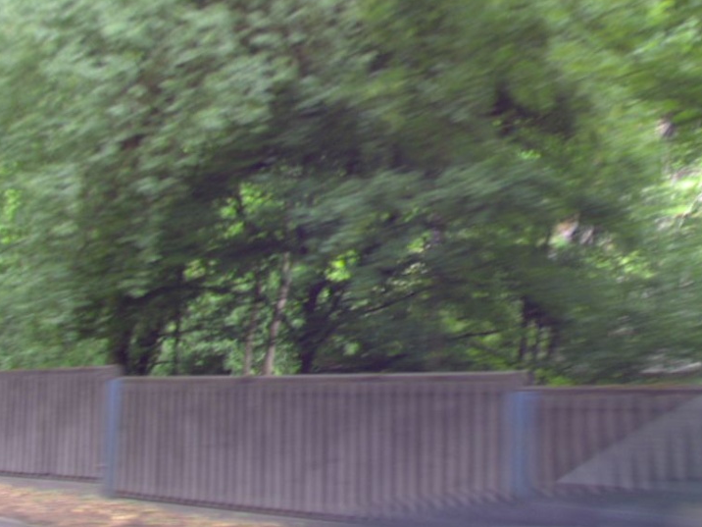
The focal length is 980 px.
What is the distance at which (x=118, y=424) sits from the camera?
819cm

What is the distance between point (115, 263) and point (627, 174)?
5936 mm

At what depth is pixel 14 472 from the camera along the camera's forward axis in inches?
355

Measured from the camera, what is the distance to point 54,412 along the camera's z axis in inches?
346

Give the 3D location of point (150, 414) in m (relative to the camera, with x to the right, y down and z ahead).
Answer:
(-1.63, 1.20, 7.95)

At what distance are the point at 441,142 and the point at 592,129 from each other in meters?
4.50

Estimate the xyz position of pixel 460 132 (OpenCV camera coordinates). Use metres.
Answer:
(1.12, -1.29, 10.08)

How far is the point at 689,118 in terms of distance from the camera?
9659 millimetres

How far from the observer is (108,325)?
536 inches

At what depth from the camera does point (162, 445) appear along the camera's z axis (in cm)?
777

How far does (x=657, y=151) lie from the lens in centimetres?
1176

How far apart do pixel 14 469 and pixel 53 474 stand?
0.53m

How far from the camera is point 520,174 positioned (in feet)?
28.2

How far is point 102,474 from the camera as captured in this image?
8151mm

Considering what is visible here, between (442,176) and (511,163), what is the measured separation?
1.63 metres

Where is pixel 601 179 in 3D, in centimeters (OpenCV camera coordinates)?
(246, -80, 958)

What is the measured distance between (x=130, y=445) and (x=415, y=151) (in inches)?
170
